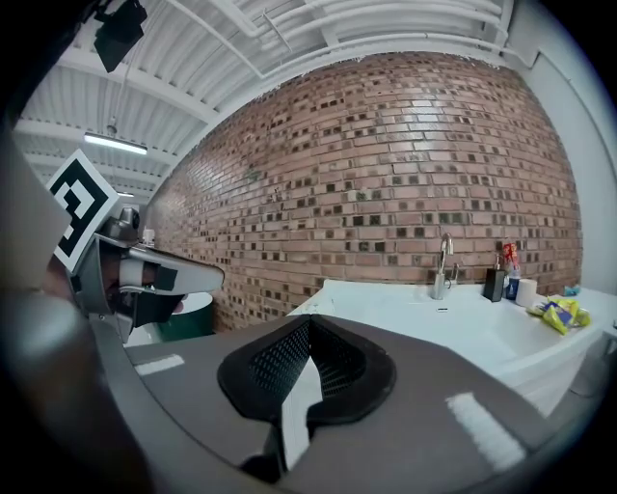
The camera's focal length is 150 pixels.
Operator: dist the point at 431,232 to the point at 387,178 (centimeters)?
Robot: 31.5 centimeters
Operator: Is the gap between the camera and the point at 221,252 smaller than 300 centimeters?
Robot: yes
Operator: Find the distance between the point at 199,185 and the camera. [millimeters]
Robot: 1374 millimeters
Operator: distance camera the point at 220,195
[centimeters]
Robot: 114.7 centimeters
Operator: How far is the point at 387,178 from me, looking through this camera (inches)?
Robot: 23.8 inches
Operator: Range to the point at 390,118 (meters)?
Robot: 0.578 meters
